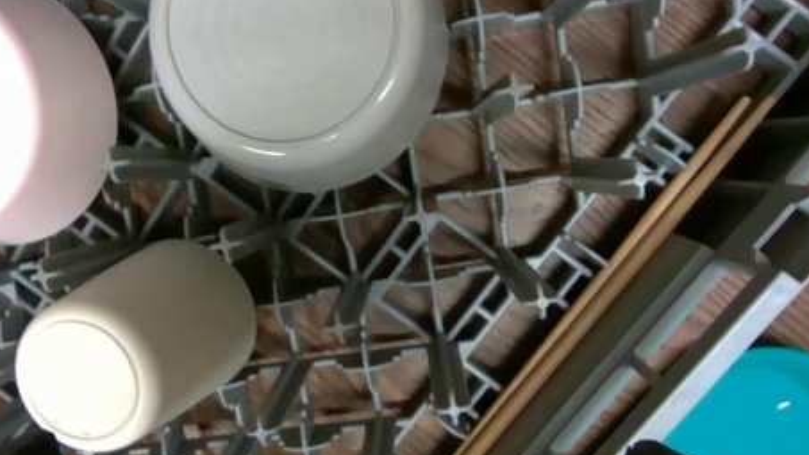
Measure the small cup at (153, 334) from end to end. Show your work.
Physical size: about 10.4 cm
Endpoints: (30, 413), (241, 279)
Size in the image = sqrt((241 - 30)^2 + (413 - 279)^2) = 250 px
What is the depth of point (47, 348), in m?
0.202
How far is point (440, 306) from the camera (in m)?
0.295
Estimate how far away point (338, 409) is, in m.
0.317
